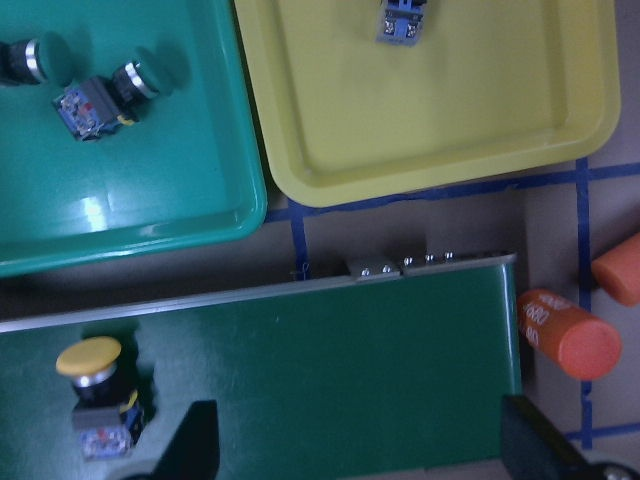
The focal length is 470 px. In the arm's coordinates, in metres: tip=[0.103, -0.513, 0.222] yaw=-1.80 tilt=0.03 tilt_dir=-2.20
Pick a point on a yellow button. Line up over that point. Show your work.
Yellow button: pixel (92, 355)
Going straight down, the gripper lands at: (334, 296)
Gap right in the picture ≈ -0.163 m
Gap up in the picture ≈ -0.035 m
Picture right, in the arm's axes = (cos(yaw), sin(yaw)) = (cos(-1.80), sin(-1.80)) = (-0.227, -0.974)
Picture up, in the arm's axes = (-sin(yaw), cos(yaw)) = (0.974, -0.227)
Move = gap right × picture right + gap up × picture up = -0.163 × (-0.227, -0.974) + (-0.035) × (0.974, -0.227) = (0.003, 0.167) m
Target = tip + move = (0.103, -0.513) + (0.003, 0.167) = (0.106, -0.346) m
Distance to move = √(0.003² + 0.167²) = 0.167 m
Already lined up (within 0.02 m)? 0.167 ≥ 0.02, so no
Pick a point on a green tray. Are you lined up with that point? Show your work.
Green tray: pixel (174, 182)
Going straight down, the gripper lands at: (334, 296)
Gap right in the picture ≈ -0.122 m
Gap up in the picture ≈ 0.079 m
Picture right, in the arm's axes = (cos(yaw), sin(yaw)) = (cos(-1.80), sin(-1.80)) = (-0.227, -0.974)
Picture up, in the arm's axes = (-sin(yaw), cos(yaw)) = (0.974, -0.227)
Move = gap right × picture right + gap up × picture up = -0.122 × (-0.227, -0.974) + 0.079 × (0.974, -0.227) = (0.105, 0.101) m
Target = tip + move = (0.103, -0.513) + (0.105, 0.101) = (0.208, -0.412) m
Distance to move = √(0.105² + 0.101²) = 0.146 m
Lined up (within 0.02 m)? 0.146 ≥ 0.02, so no
